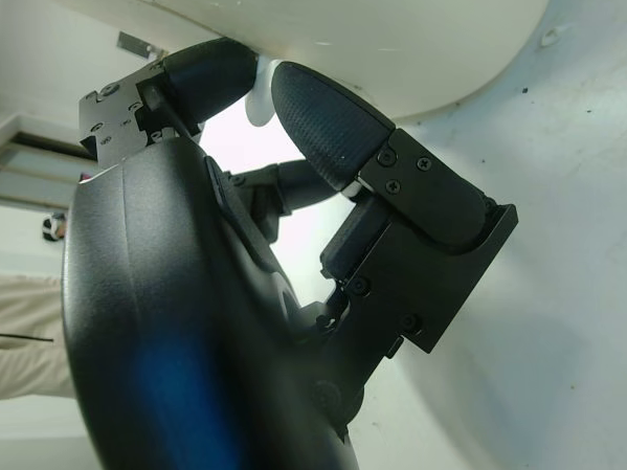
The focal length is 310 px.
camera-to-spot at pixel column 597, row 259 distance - 11 cm
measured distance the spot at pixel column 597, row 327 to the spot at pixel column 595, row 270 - 2 cm
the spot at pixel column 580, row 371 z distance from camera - 11 cm
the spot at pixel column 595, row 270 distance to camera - 11 cm
